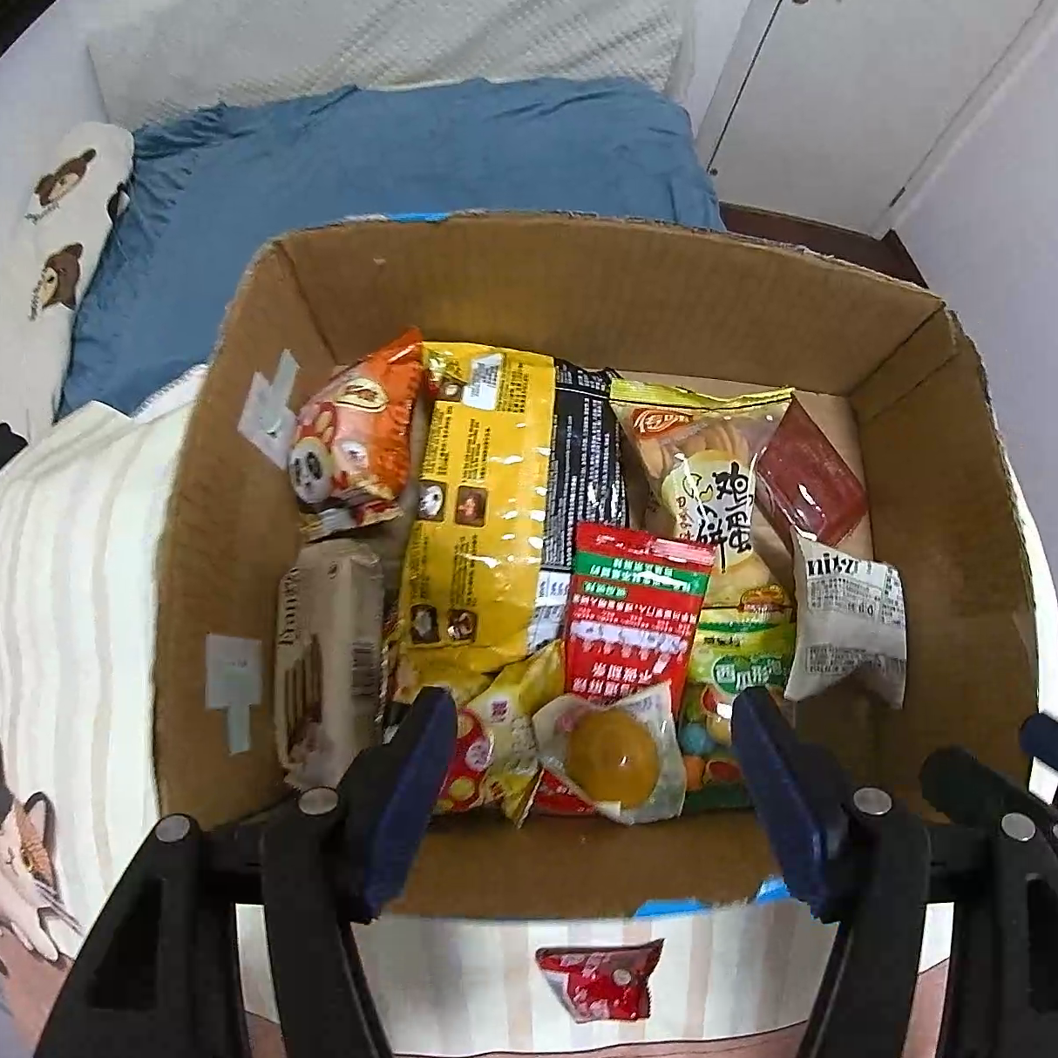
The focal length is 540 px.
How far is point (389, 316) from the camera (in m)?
0.23
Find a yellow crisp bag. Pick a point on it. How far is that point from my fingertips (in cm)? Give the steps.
Where the fingertips would meet: pixel (591, 693), depth: about 13.1 cm
Yellow crisp bag: pixel (468, 588), depth: about 22.0 cm
Forward = object depth - fingertip depth = 22.0 - 13.1 = 8.9 cm
Right of the fingertips: about -5.1 cm
Down from the fingertips: about -2.0 cm
Total distance = sqrt(forward^2 + right^2 + down^2) = sqrt(8.9^2 + (-5.1)^2 + (-2.0)^2) = 10.5 cm
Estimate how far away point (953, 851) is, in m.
0.06
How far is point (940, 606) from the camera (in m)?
0.23
